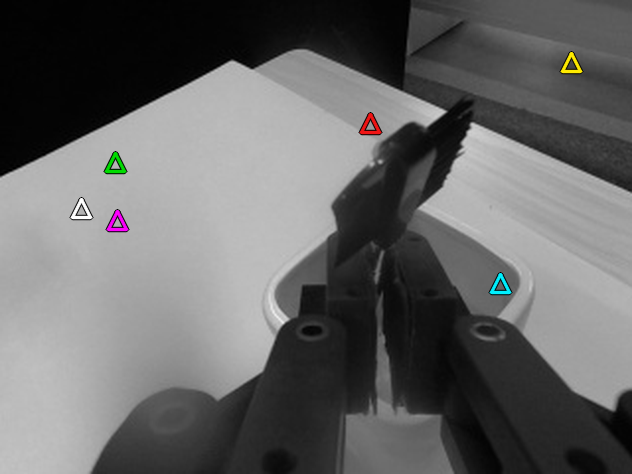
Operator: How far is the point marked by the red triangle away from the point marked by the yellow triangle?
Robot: 1506 mm
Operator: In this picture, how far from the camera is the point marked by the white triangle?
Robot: 399 mm
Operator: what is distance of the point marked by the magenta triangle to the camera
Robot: 381 mm
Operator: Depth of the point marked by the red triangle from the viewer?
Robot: 444 mm
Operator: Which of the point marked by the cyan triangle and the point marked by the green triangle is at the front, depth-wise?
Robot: the point marked by the cyan triangle
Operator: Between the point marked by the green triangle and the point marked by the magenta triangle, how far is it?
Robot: 89 mm
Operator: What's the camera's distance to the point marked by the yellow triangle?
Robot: 1535 mm
